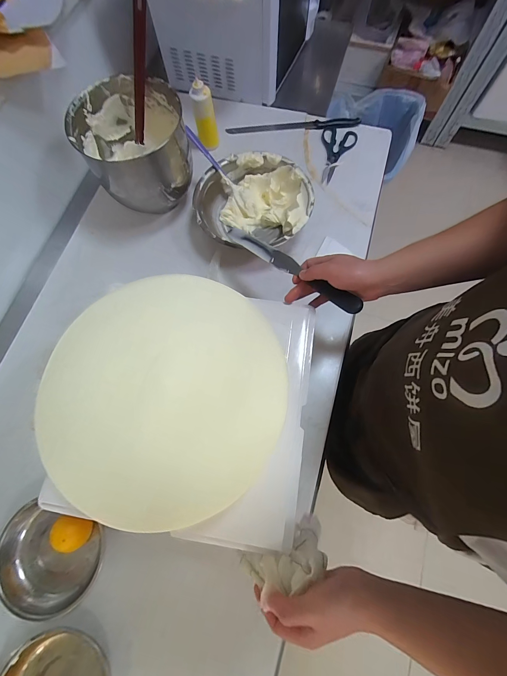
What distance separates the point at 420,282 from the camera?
415 millimetres

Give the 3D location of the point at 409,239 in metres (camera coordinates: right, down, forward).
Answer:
(1.054, -0.661, 1.968)

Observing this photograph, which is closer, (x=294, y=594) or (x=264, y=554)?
(x=294, y=594)

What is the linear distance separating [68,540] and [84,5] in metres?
1.081

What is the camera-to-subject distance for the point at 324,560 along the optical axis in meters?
0.381

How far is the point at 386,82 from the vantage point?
4.598ft

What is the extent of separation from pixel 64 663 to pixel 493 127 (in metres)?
2.382

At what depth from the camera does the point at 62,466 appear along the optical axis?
0.316 m

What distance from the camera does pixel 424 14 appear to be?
1.222 m

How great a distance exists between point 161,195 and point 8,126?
381 millimetres

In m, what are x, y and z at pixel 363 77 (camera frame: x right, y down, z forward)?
(0.548, -1.300, 1.458)

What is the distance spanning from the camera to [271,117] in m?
0.804

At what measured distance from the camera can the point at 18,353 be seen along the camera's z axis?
24.85 inches

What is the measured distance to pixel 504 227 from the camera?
1.152 feet

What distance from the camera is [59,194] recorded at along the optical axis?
77.8 centimetres

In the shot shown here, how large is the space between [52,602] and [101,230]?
0.747m

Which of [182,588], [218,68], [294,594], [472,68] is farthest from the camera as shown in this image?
[472,68]

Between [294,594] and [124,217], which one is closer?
[294,594]

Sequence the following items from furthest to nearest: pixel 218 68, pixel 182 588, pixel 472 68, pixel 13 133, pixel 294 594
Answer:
pixel 472 68 > pixel 218 68 > pixel 13 133 > pixel 182 588 > pixel 294 594

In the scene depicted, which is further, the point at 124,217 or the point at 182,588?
the point at 124,217

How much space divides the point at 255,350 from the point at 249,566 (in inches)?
11.78

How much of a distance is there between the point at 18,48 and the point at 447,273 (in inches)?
31.95

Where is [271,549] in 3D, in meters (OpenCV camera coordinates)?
(0.024, 0.282, 0.390)
